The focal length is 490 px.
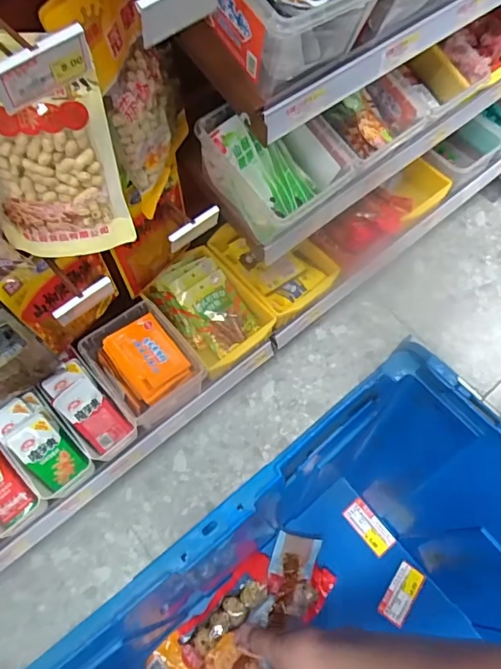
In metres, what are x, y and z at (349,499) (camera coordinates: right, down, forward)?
(0.122, 0.204, 0.602)

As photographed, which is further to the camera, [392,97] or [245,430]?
[245,430]

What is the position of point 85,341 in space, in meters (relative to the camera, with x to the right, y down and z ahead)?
(-0.305, 0.012, 0.899)

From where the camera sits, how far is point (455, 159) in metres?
1.197

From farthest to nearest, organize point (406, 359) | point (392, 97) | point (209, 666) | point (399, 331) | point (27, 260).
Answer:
point (399, 331) > point (392, 97) > point (27, 260) > point (209, 666) > point (406, 359)

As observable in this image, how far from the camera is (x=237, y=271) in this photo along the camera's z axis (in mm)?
1035

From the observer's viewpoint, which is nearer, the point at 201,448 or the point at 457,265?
the point at 201,448

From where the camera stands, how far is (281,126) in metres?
0.585

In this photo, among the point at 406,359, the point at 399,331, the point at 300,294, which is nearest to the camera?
the point at 406,359

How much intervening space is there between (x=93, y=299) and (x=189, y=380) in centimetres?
29.1

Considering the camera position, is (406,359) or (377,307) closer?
(406,359)

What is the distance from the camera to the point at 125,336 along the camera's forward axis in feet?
2.992

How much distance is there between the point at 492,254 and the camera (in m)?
1.312

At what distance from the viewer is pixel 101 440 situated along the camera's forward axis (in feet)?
2.933

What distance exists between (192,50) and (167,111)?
0.336ft

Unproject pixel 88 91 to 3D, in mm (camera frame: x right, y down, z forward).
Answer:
(-160, -239, 479)

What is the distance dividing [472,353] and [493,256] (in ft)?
0.969

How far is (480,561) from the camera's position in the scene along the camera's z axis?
457 millimetres

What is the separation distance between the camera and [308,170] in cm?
76.6

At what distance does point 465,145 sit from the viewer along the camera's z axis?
1174 mm

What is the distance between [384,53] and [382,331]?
0.704 meters

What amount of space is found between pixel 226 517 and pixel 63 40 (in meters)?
0.374

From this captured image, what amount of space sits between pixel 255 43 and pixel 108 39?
0.155 metres
